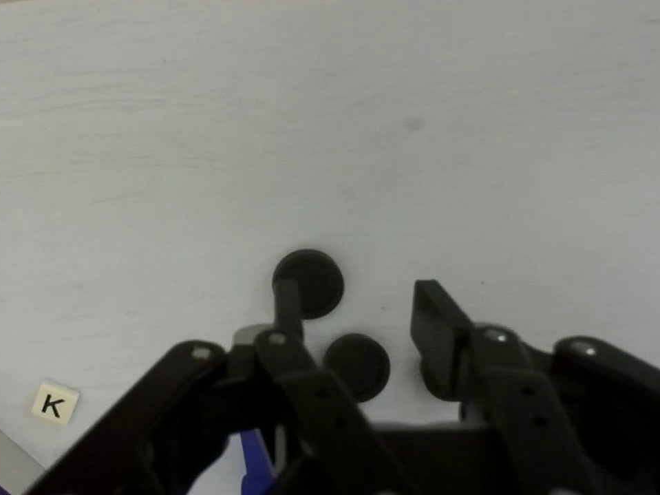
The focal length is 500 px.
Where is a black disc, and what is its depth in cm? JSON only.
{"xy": [306, 266], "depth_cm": 21.9}
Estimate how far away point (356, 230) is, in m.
0.22
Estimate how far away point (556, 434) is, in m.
0.09
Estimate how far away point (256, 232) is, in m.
0.22
